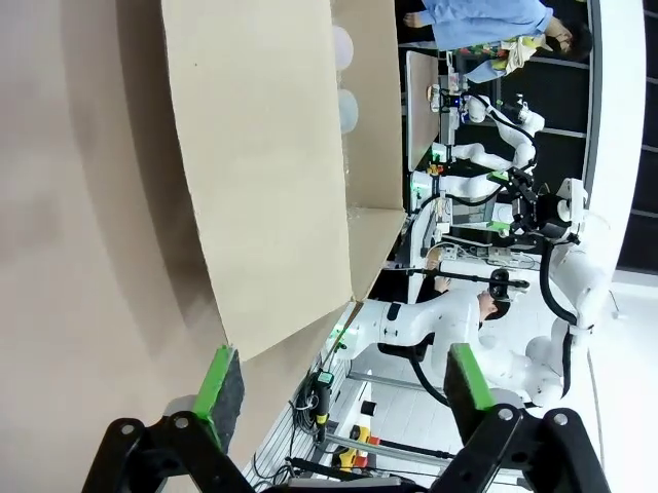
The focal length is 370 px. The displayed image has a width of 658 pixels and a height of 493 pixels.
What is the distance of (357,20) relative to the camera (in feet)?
1.463

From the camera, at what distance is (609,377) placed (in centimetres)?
285.1

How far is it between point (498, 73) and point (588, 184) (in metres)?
2.464

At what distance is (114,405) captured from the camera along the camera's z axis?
215mm

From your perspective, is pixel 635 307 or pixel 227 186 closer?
pixel 227 186

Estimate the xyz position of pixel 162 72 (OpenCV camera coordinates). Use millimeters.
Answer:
(-118, -129, 227)

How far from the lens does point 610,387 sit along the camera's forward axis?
9.004ft

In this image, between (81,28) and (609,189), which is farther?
(609,189)

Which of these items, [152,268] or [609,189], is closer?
[152,268]

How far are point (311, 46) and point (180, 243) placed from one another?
0.175m

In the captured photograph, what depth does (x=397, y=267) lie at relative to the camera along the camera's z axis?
6.990ft

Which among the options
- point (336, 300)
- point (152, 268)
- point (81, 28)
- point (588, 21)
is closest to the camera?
point (81, 28)

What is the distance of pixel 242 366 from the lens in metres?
0.367

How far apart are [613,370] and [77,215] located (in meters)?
4.309

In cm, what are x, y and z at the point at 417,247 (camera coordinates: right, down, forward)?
(54.2, -3.1, 222.0)

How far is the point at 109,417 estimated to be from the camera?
0.211 m

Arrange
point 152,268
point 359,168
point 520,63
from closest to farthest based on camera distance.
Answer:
point 152,268, point 359,168, point 520,63

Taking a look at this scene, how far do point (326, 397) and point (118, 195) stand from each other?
815mm

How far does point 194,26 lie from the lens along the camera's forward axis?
177mm

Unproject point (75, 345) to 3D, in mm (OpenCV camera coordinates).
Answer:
(-156, 57, 187)

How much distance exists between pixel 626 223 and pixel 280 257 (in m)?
5.245

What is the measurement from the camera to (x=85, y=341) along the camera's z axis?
195 mm

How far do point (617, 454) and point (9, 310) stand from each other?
146.49 inches
